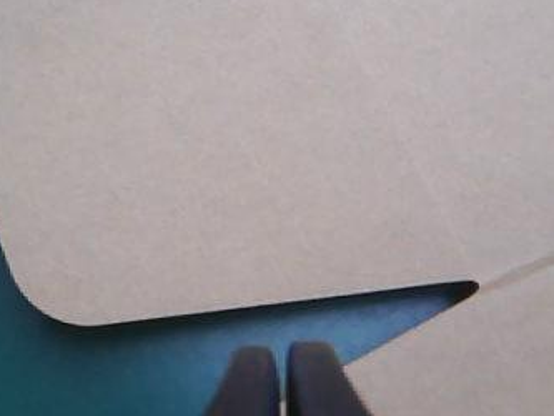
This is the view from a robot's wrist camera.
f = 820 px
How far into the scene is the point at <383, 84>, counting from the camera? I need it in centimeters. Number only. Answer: 22.2
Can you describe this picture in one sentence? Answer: A close-up shows a flat, pale greyish-brown piece that looks like cardboard, with a rounded corner and a narrow slit, over a blue-teal surface, with dark gripper fingertips at the bottom.
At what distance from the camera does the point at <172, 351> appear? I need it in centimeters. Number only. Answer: 20.0
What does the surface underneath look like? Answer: A plain blue-teal surface
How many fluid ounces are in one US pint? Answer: 16 fluid ounces
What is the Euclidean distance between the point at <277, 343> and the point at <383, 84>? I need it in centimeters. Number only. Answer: 7.6
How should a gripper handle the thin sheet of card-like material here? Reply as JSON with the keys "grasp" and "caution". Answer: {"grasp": "pinch a free edge lightly between the fingers", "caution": "avoid squeezing or pulling hard, as it could bend or crease"}
